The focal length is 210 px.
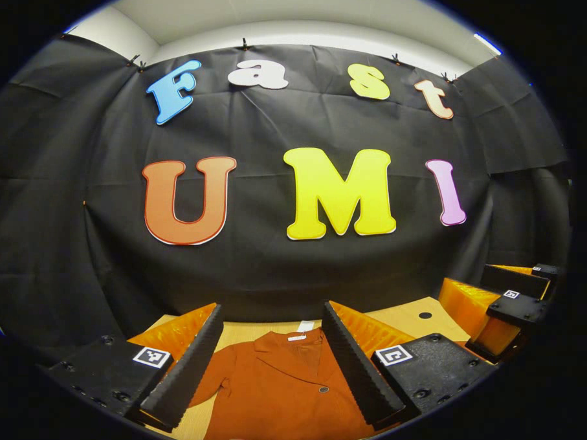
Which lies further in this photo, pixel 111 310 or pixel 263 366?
pixel 111 310

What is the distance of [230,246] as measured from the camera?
21.83 inches

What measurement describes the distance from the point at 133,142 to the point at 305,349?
0.933m

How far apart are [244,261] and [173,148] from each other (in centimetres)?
47.4

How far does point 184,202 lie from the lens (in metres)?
0.544

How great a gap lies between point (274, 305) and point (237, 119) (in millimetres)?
679

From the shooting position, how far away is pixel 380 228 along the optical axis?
22.47 inches

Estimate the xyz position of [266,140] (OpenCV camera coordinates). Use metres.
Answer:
(-0.075, -0.272, 0.574)

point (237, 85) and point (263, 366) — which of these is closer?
point (263, 366)

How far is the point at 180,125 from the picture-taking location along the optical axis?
0.559 meters

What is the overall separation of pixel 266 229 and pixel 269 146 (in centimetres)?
27.6

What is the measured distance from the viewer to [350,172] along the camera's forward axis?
572mm

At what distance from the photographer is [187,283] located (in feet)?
1.782

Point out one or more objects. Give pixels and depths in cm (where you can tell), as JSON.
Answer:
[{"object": "light wooden table", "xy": [413, 316], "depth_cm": 55.0}, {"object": "rust-orange button-up garment", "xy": [283, 384]}]

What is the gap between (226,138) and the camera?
1.875 feet

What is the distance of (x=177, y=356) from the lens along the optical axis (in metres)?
0.064

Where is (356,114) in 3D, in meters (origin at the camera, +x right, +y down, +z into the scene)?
(0.217, -0.394, 0.581)
